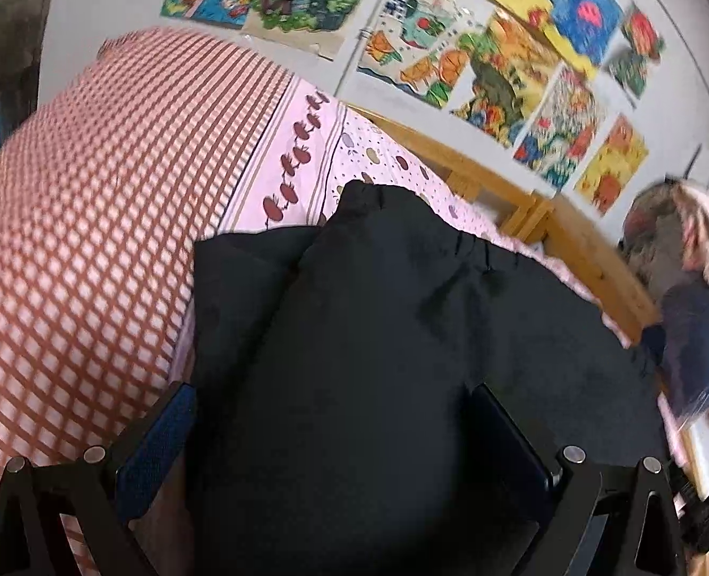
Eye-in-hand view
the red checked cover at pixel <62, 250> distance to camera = 10cm
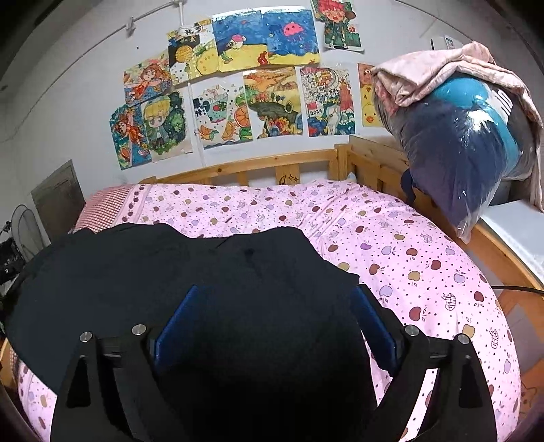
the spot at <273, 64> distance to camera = 75cm
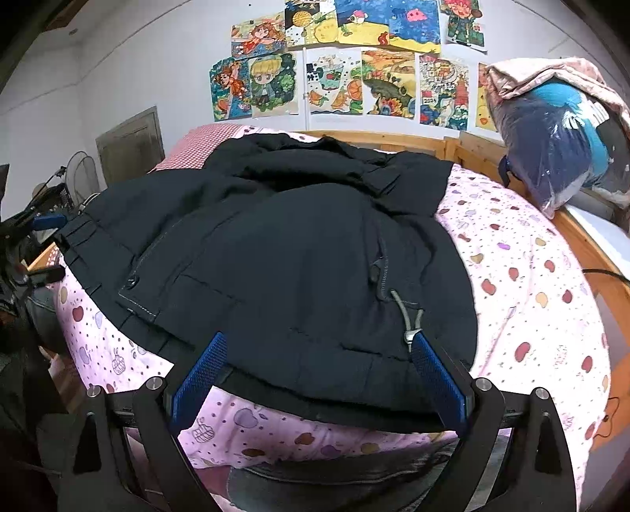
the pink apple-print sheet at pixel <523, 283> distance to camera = 18cm
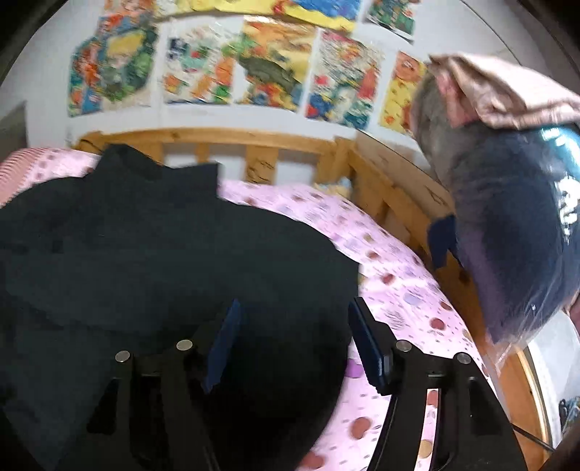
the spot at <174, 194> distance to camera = 25cm
